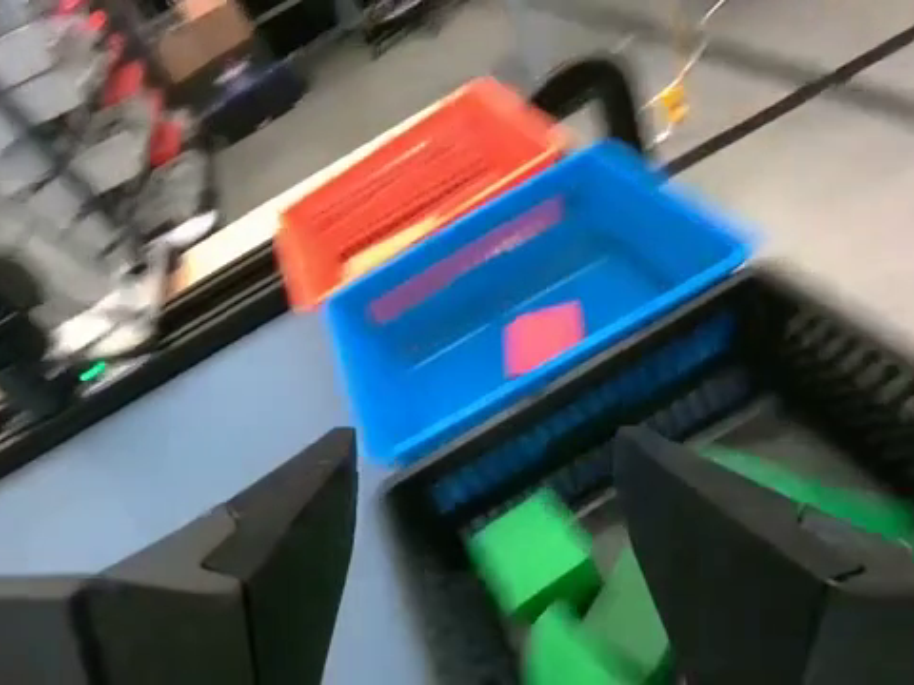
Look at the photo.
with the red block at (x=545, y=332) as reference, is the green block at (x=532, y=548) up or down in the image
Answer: down
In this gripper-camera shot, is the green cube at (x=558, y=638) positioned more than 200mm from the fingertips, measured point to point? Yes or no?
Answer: no
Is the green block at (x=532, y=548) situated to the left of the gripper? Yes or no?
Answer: no
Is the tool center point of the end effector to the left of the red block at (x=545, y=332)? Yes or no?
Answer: yes
